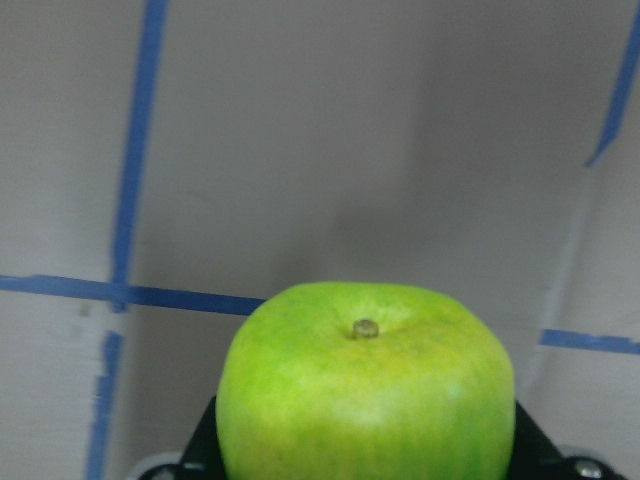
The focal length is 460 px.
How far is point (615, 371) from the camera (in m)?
0.275
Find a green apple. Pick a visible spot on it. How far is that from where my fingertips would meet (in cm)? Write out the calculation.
Where the fingertips would meet: at (358, 408), depth ≈ 16.0 cm
Green apple: at (365, 391), depth ≈ 13.1 cm
Forward = object depth - fingertip depth = 13.1 - 16.0 = -2.9 cm
Right of the fingertips ≈ 0.0 cm
Down from the fingertips ≈ -1.5 cm
Total distance = √(forward² + right² + down²) = √((-2.9)² + 0.0² + (-1.5)²) = 3.3 cm
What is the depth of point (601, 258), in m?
0.261
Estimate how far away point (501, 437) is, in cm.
13.2
